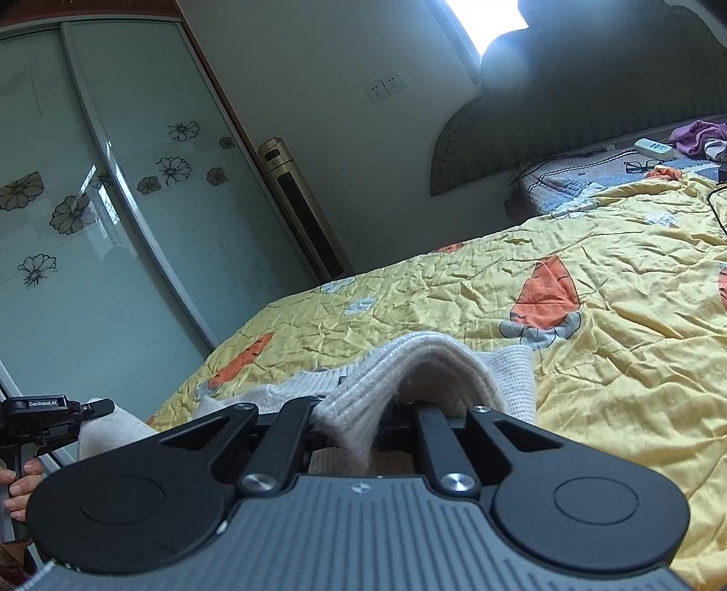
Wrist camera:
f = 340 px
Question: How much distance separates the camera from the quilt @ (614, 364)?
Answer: roughly 23.2 cm

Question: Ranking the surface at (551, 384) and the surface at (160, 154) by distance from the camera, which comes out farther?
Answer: the surface at (160, 154)

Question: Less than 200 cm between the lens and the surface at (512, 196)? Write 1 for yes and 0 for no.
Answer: 1

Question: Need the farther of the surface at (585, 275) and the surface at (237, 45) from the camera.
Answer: the surface at (237, 45)

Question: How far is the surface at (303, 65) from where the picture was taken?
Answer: roughly 126.3 cm

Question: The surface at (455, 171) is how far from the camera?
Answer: roughly 129.6 cm

